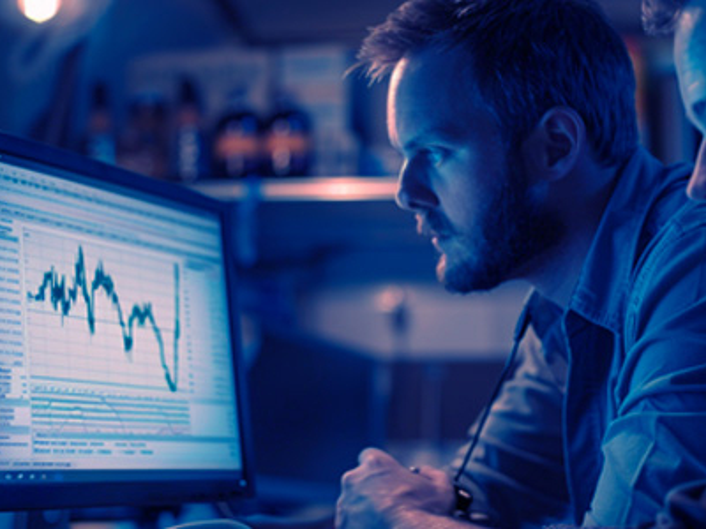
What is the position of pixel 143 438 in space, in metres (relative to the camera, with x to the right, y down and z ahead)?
(-0.18, 0.15, 0.89)

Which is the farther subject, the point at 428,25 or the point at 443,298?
the point at 443,298

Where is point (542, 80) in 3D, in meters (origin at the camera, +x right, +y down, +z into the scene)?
(0.20, -0.19, 1.08)

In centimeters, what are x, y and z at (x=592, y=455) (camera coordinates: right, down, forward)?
(23, 19, 100)

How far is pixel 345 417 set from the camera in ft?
6.16

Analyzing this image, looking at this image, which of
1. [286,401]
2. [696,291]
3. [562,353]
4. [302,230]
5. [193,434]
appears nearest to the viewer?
[696,291]

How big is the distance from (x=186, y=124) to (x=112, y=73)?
29 cm

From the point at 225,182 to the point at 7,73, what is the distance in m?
0.50

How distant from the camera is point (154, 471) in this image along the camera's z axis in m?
0.90

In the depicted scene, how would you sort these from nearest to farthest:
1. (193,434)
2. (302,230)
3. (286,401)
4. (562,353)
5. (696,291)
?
1. (696,291)
2. (193,434)
3. (562,353)
4. (286,401)
5. (302,230)

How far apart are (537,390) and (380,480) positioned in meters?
0.34

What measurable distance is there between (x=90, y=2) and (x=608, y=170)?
144cm

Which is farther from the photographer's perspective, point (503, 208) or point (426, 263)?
point (426, 263)

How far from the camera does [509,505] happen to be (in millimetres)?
1144

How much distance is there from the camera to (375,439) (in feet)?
6.54

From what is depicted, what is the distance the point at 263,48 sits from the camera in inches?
104

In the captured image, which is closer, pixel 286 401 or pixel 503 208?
pixel 503 208

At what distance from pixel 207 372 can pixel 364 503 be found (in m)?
0.21

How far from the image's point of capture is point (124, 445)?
2.86 feet

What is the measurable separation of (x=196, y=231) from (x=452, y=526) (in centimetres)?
41

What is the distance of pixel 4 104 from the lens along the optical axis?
2.22m

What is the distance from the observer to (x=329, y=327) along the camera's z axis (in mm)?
2663

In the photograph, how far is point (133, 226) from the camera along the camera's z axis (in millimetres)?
939
